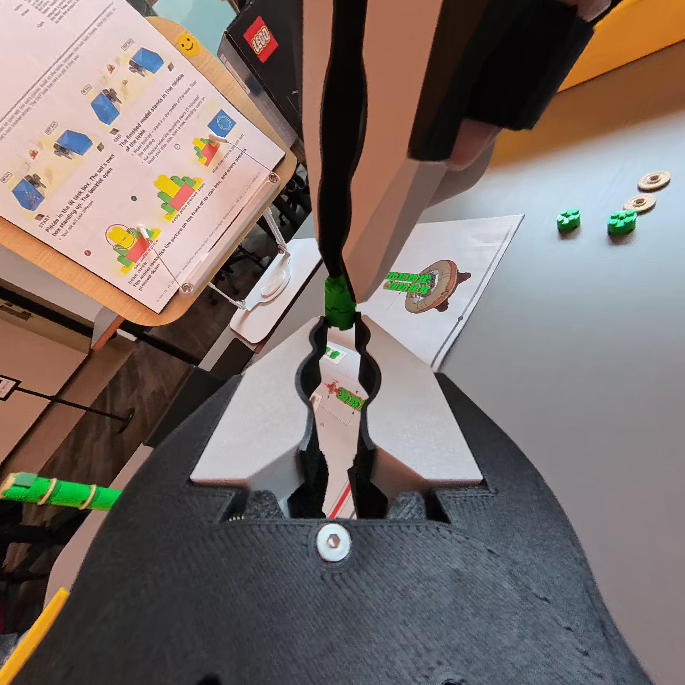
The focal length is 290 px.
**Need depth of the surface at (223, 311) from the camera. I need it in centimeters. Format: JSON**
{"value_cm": 268.1}

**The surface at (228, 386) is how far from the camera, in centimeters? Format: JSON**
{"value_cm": 9.0}

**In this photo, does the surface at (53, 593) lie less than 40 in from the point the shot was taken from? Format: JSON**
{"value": true}

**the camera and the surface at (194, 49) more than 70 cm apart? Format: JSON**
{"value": false}

